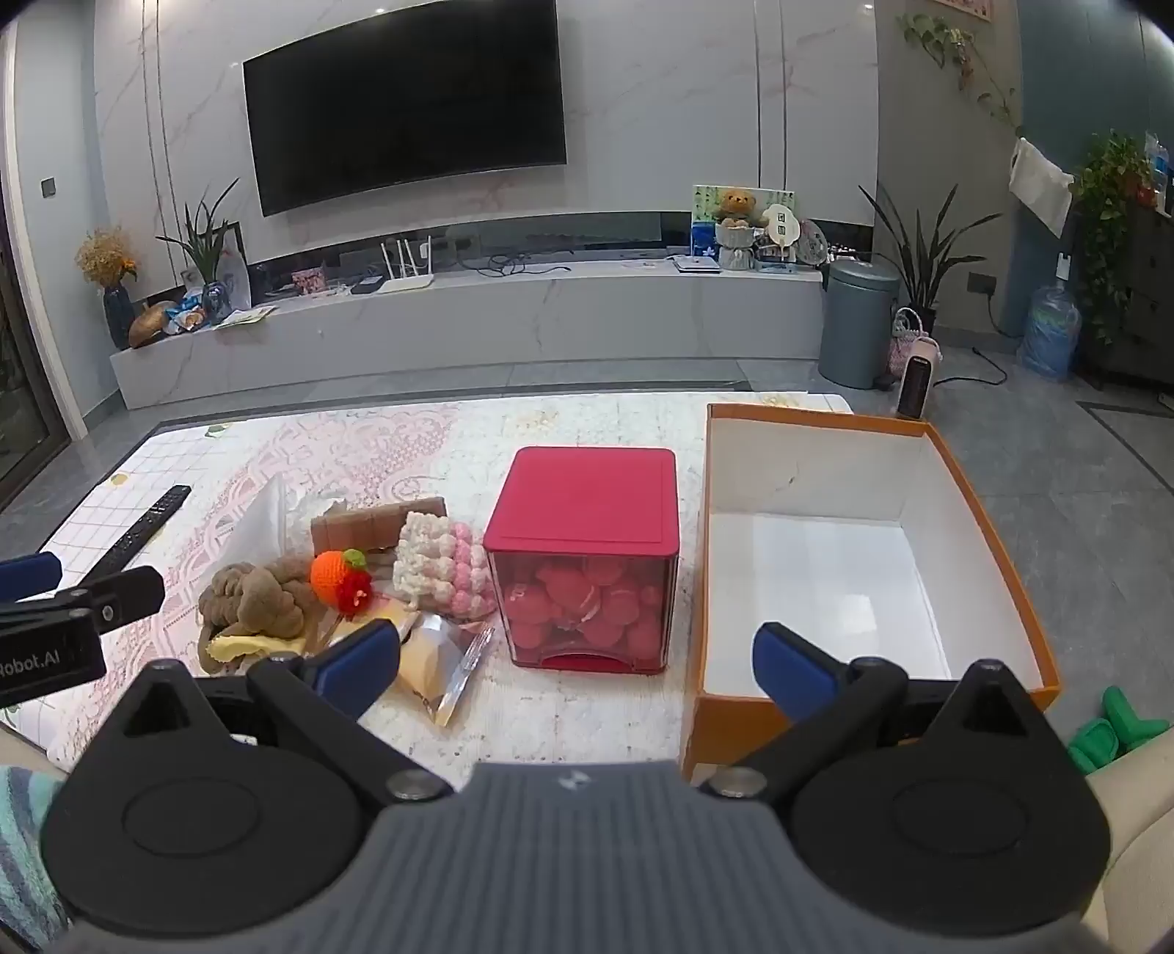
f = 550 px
how long is the thing, the red box
Roughly 157 mm

I need to know which is nearer the camera, the orange crocheted ball or the red box.
The red box

Please estimate how far the grey bin located at (862, 289) lies from the orange crocheted ball located at (328, 568).
Roughly 1617 mm

230 mm of clearance, enough for the red box? True or false?
True

